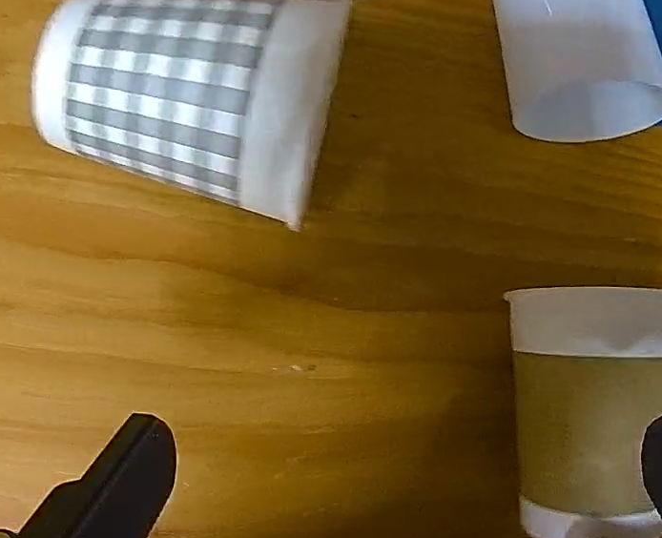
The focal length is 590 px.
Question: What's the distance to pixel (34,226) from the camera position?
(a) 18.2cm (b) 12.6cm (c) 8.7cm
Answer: (a) 18.2cm

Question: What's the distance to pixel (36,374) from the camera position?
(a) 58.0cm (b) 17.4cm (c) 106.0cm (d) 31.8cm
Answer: (b) 17.4cm

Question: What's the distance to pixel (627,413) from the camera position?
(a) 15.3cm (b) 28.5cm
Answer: (a) 15.3cm

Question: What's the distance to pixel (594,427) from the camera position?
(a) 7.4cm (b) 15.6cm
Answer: (b) 15.6cm

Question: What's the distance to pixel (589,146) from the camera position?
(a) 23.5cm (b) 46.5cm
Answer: (a) 23.5cm

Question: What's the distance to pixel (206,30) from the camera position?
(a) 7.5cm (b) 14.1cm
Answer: (b) 14.1cm

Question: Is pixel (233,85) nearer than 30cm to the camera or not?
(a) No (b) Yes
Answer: (b) Yes

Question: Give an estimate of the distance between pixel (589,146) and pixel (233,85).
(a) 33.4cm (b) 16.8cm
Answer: (b) 16.8cm

